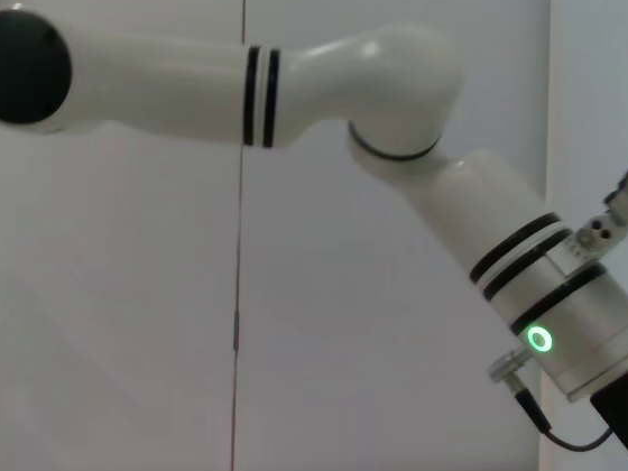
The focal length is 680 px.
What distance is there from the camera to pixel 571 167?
800mm

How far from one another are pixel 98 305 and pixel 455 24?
0.529 meters

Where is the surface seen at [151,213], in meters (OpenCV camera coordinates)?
(-0.180, -0.024, 0.755)

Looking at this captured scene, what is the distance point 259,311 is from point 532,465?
38.5 centimetres

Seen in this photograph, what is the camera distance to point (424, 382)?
2.660 ft

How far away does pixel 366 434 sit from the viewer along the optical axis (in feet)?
2.614

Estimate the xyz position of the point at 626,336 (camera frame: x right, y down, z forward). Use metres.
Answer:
(0.164, 0.053, 0.360)

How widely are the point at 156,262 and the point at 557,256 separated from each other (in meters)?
0.491

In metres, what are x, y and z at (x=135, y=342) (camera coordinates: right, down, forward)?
(-0.197, 0.118, 0.748)

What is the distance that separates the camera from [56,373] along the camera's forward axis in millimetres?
731

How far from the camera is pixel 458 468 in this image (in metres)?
0.817

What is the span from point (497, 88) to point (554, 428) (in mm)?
416

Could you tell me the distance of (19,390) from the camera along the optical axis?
723 millimetres

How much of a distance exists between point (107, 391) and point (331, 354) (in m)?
0.253

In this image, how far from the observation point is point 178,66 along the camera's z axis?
0.351m

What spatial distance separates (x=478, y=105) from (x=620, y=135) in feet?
0.560

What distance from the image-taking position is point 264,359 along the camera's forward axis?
77.6 centimetres

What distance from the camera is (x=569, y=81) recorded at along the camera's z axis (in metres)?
0.810
